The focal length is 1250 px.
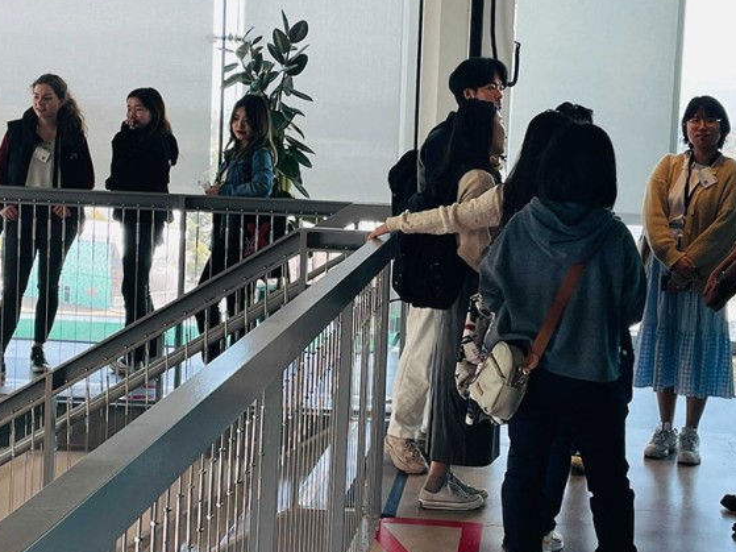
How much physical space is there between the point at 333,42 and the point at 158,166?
2.09 meters

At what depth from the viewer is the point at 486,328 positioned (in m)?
3.71

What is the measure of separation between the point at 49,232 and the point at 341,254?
2.18 meters

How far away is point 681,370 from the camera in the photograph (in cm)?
535

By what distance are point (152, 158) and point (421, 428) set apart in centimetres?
278

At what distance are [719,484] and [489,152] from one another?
1.90m

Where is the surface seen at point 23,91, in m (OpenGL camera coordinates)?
(-2.43, 1.30, -8.98)

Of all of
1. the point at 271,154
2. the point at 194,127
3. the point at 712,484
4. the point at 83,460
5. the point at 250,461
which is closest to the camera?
the point at 83,460

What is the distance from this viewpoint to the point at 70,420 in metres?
4.04

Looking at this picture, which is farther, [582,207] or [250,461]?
[582,207]

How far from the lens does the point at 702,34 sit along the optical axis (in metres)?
7.68

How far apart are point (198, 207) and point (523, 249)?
11.1ft

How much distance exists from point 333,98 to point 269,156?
205cm

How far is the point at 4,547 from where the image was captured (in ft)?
3.29

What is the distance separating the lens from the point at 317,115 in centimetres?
873

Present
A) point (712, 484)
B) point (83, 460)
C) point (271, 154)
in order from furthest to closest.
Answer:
point (271, 154) > point (712, 484) > point (83, 460)

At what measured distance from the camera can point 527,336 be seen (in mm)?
3417

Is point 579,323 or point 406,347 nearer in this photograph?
point 579,323

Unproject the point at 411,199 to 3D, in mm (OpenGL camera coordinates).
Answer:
(150, 263, -4304)

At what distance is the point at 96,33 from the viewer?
892 cm

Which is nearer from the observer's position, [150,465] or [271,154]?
[150,465]

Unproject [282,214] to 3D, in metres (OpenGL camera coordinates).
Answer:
(-0.44, 0.32, -6.44)

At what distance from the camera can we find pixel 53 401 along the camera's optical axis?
159 inches
